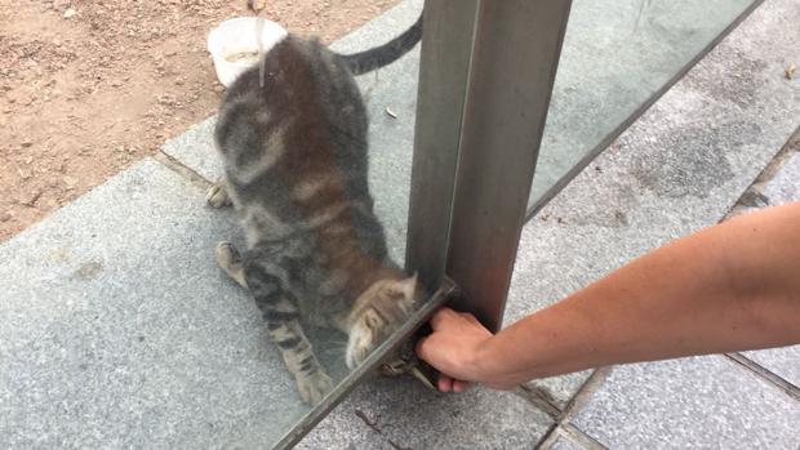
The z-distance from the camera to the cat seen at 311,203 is 53.7 in.
